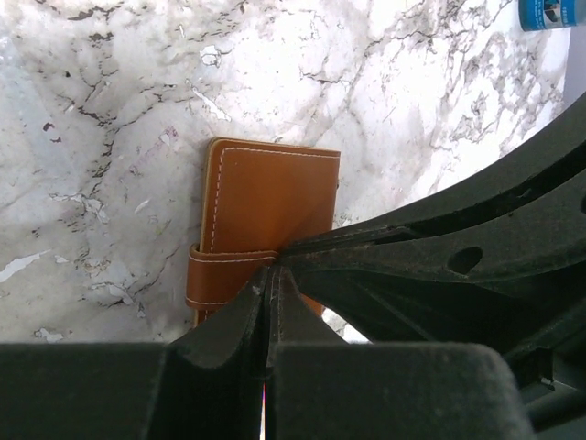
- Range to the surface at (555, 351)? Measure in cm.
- 10.0 cm
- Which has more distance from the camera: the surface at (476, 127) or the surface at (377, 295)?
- the surface at (476, 127)
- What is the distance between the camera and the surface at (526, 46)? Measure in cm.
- 38.2 cm
